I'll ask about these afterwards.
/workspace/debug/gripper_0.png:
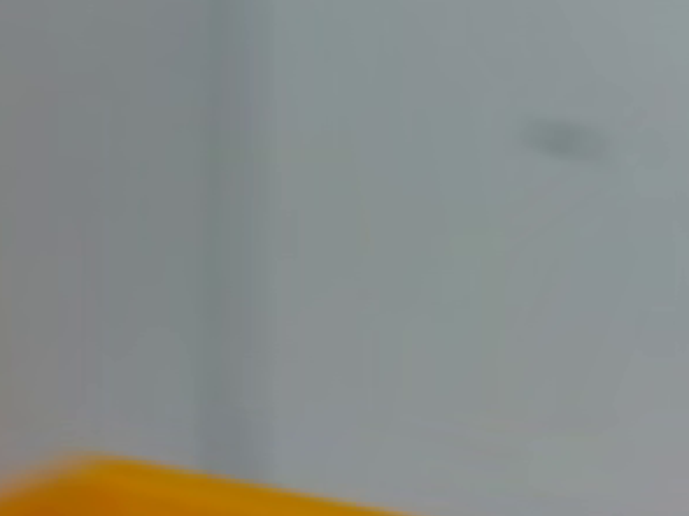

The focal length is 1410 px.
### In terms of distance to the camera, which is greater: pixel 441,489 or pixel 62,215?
pixel 441,489

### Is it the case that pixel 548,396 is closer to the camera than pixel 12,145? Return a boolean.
false

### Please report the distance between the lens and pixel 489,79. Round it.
roughly 82 centimetres

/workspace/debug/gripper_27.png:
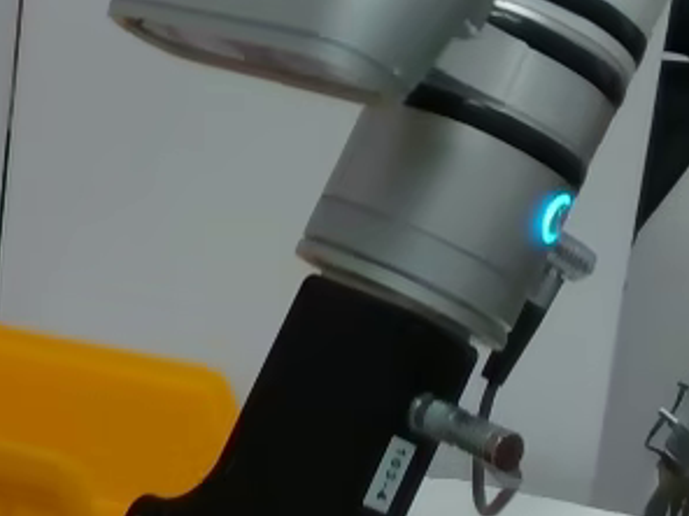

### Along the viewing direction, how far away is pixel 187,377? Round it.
roughly 56 centimetres

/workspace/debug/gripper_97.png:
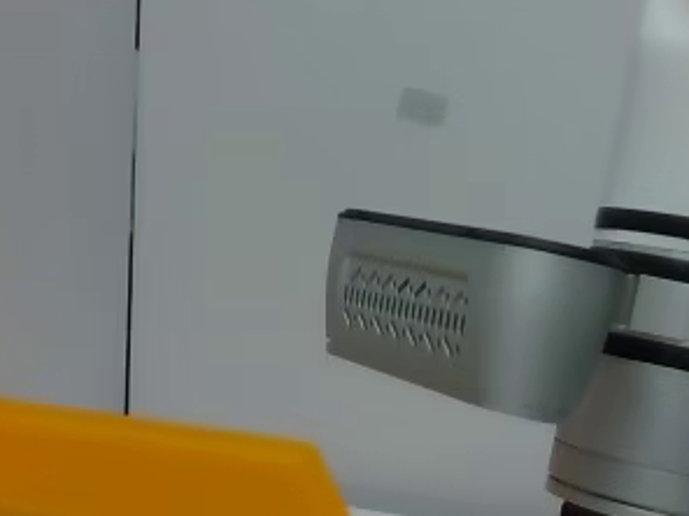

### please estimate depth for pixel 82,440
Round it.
roughly 62 centimetres

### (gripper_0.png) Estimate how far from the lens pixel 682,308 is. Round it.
roughly 81 centimetres

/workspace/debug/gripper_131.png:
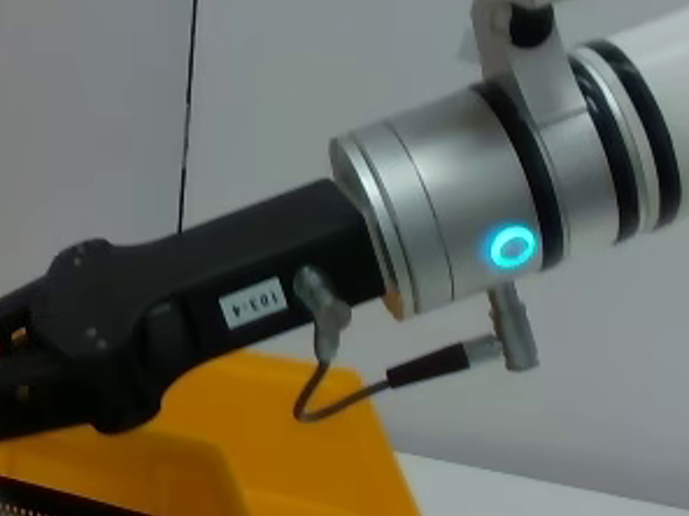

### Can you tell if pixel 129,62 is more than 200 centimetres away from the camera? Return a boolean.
false

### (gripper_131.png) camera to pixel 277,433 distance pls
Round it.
roughly 61 centimetres

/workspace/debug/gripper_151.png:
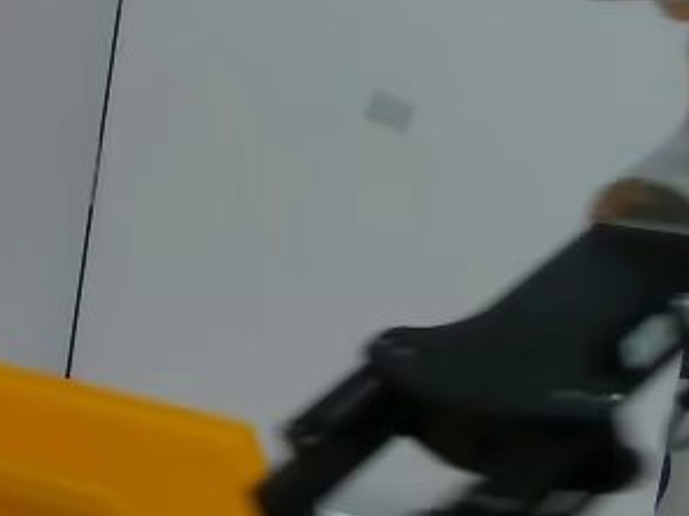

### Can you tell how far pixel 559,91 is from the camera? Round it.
roughly 90 centimetres

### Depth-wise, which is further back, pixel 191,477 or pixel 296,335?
pixel 296,335

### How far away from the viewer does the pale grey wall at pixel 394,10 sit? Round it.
roughly 91 centimetres

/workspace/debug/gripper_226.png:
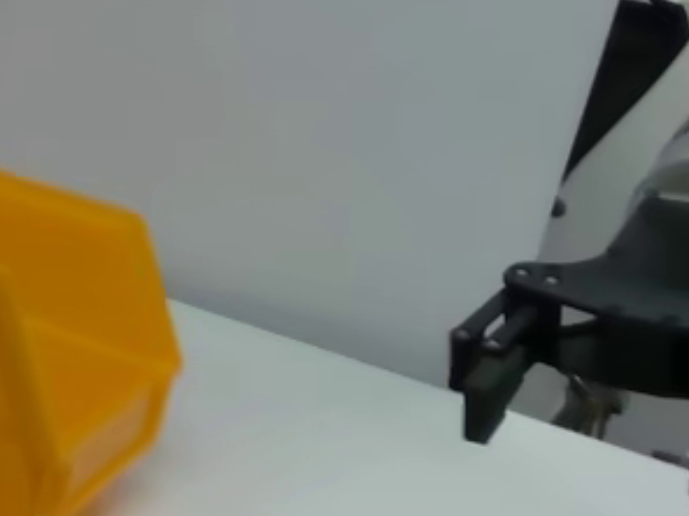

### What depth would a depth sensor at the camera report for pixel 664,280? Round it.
roughly 48 centimetres

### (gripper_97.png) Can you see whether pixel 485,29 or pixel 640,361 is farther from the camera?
pixel 485,29

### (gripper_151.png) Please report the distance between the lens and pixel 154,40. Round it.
roughly 94 centimetres

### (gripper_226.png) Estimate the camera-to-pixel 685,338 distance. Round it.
roughly 44 centimetres

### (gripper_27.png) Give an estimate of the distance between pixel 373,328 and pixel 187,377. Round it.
roughly 24 centimetres

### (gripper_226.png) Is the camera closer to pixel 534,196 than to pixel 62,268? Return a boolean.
false

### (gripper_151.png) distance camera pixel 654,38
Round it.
roughly 89 centimetres

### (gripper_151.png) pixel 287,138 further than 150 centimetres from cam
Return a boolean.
false

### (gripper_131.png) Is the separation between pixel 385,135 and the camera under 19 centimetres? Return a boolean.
false

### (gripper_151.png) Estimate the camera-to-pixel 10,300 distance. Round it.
roughly 87 centimetres

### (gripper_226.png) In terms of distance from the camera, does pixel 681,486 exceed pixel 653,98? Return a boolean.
false

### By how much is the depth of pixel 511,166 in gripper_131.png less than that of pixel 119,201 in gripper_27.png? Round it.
48 centimetres

